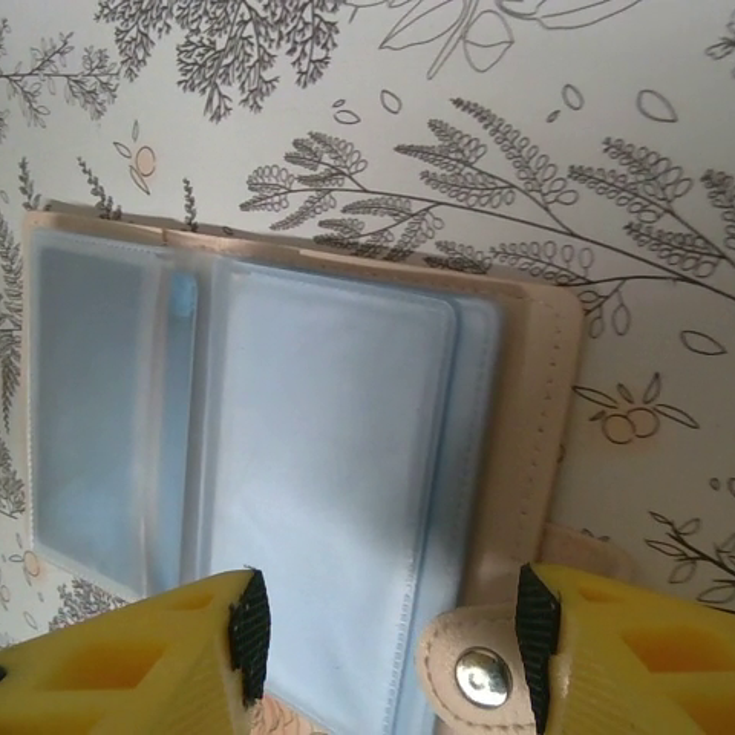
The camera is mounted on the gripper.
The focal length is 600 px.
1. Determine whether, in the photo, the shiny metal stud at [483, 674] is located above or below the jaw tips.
below
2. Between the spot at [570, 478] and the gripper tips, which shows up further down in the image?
the gripper tips
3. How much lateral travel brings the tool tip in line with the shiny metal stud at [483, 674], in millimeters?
16 to the right
